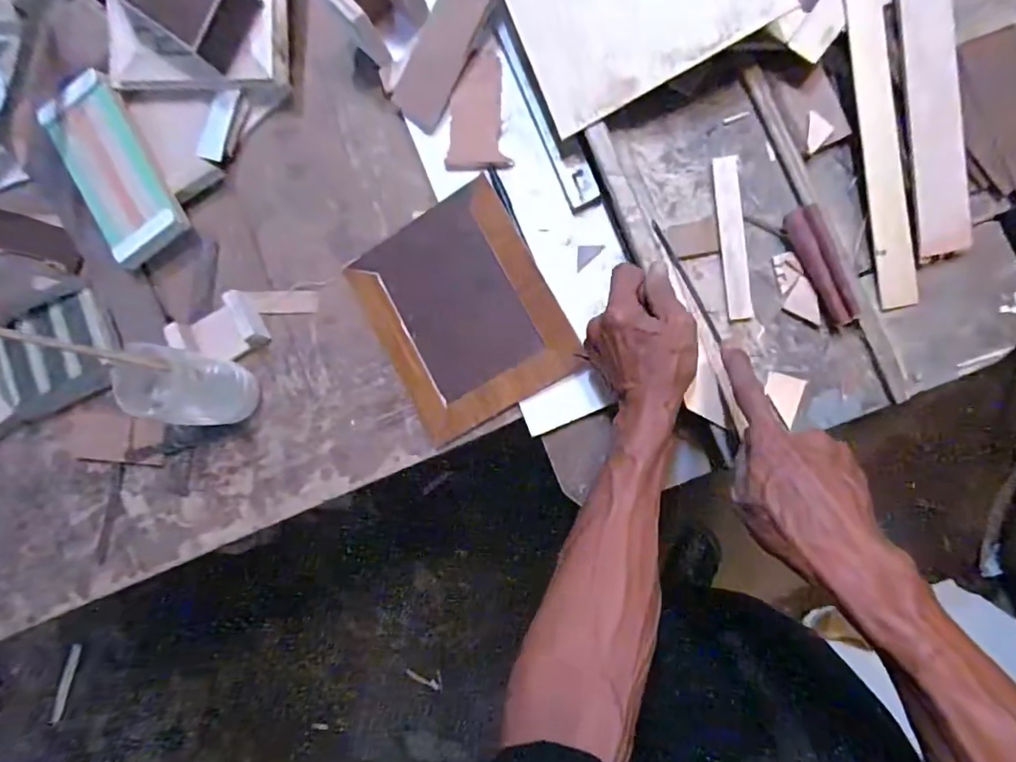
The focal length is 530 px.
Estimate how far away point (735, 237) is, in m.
0.446
